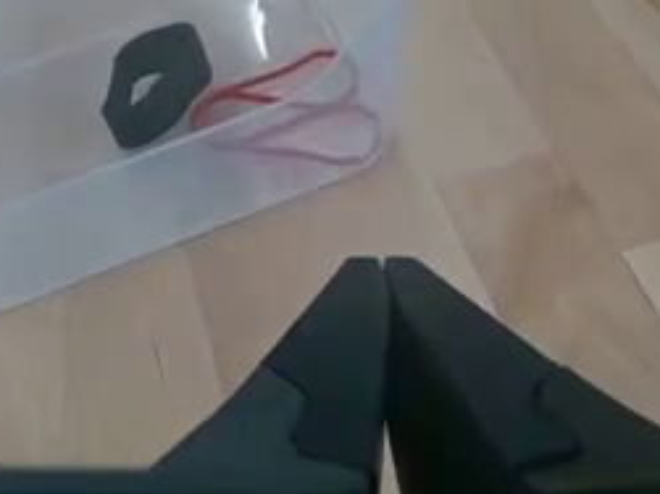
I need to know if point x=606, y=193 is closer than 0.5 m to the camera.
Yes

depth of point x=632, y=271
0.286 m

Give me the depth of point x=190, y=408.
0.276 m

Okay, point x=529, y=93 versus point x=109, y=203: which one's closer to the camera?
Point x=109, y=203

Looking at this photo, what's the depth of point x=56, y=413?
0.280 m

